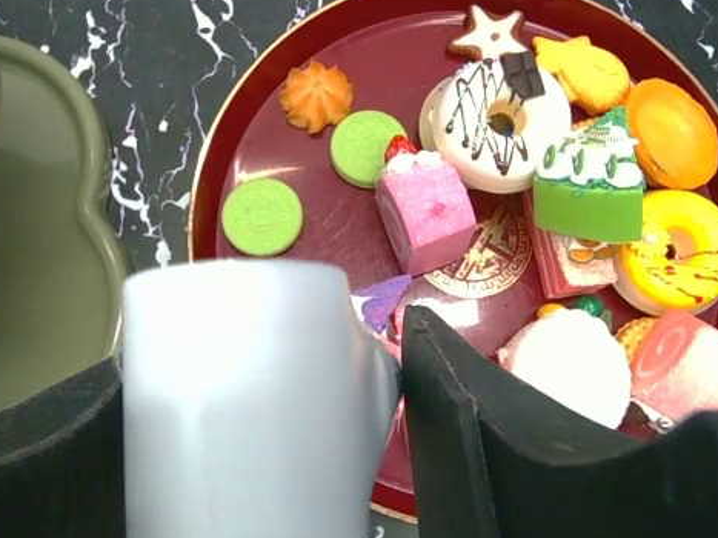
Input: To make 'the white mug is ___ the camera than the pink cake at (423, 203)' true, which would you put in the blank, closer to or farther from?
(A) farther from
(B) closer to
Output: (B) closer to
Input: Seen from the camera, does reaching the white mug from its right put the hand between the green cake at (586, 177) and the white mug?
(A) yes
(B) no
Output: (A) yes
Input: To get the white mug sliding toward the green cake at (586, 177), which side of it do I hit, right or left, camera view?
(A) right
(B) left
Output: (B) left
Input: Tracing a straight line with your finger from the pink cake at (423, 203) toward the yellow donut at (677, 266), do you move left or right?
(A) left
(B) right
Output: (B) right
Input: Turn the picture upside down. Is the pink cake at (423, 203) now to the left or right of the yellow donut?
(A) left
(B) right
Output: (B) right
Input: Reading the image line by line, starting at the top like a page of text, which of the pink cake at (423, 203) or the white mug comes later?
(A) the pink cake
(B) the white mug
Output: (B) the white mug
